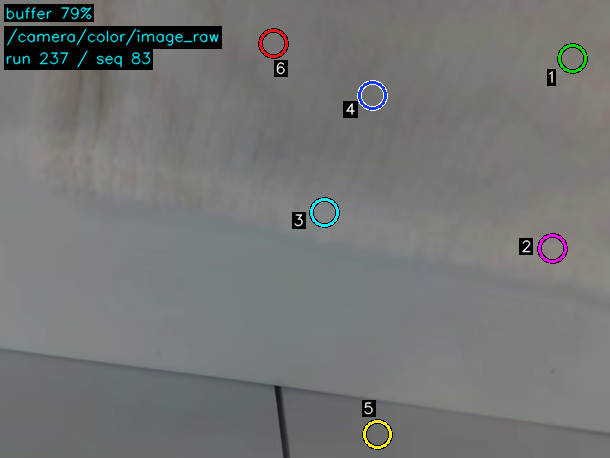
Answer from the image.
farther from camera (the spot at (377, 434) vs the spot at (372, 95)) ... The spot at (377, 434)
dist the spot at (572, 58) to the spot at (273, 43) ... 12 centimetres
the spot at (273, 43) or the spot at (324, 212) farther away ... The spot at (324, 212)
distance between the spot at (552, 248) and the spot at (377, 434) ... 13 centimetres
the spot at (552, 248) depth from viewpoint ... 28 centimetres
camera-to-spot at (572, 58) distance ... 22 centimetres
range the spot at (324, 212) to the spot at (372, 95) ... 5 centimetres
